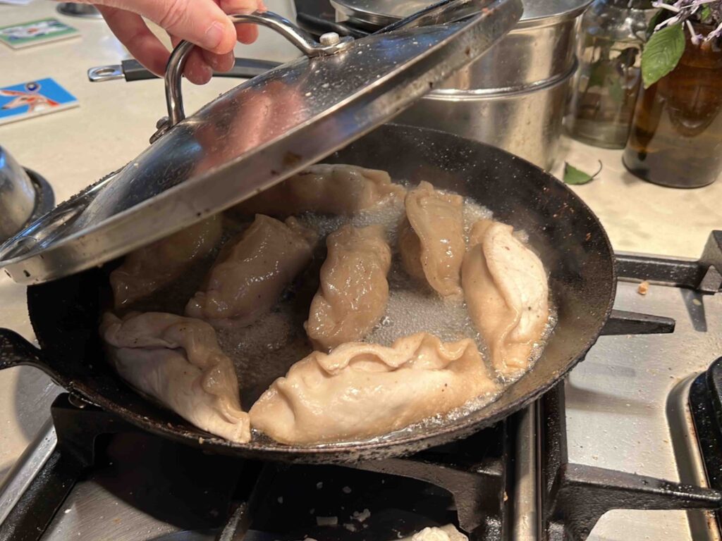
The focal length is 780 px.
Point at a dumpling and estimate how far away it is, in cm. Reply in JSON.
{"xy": [371, 389], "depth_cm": 34.2}
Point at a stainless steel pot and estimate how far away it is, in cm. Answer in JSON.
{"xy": [500, 117], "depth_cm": 50.9}
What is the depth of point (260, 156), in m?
0.258
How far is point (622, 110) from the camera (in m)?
0.581
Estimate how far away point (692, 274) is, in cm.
45.8
